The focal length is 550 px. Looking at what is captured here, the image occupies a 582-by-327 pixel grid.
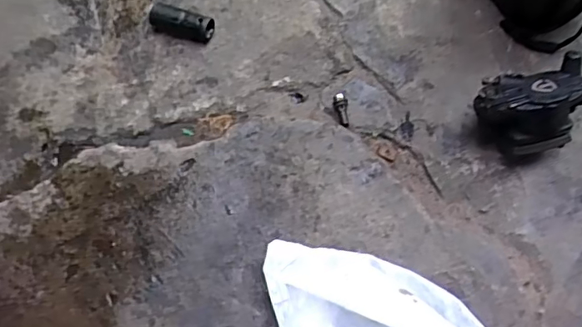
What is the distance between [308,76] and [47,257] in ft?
0.934

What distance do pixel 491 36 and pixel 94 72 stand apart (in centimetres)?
38.3

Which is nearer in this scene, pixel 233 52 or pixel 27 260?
pixel 27 260

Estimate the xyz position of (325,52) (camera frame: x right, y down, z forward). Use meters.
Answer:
(0.033, -0.107, 0.530)

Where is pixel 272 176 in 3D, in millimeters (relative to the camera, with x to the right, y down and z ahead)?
(-17, 12, 495)

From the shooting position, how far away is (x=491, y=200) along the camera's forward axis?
0.484 meters

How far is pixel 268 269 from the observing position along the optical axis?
443mm

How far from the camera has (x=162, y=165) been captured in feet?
1.642

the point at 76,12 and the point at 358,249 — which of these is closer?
the point at 358,249

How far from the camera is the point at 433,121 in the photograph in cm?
50.4

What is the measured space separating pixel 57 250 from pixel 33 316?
0.187 ft

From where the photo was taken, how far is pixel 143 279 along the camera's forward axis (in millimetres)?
473

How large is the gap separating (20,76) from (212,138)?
198 mm

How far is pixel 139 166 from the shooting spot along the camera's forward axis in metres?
0.500

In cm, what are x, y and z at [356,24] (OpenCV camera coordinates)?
(6.4, -13.5, 53.6)

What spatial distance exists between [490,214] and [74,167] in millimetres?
376

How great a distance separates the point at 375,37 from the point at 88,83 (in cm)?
28.0

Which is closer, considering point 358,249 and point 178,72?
point 358,249

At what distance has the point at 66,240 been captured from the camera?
1.588 ft

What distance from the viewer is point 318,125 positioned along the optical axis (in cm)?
50.4

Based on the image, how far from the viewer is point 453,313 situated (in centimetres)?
40.9
